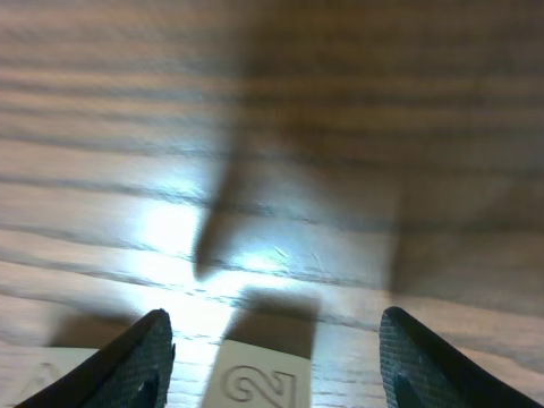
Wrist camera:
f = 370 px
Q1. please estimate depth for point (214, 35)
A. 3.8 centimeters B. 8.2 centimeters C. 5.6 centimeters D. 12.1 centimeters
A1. B

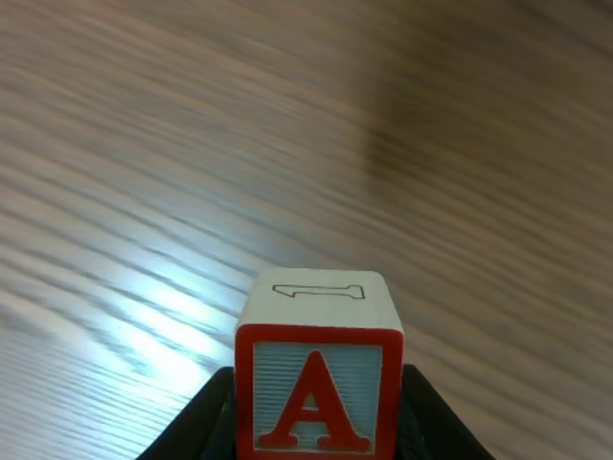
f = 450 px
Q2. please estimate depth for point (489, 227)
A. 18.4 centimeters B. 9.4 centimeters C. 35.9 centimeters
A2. A

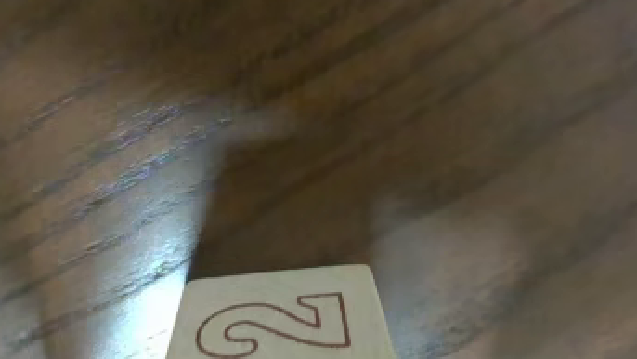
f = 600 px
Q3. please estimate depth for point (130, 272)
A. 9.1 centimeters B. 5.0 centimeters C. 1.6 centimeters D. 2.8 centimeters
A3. A

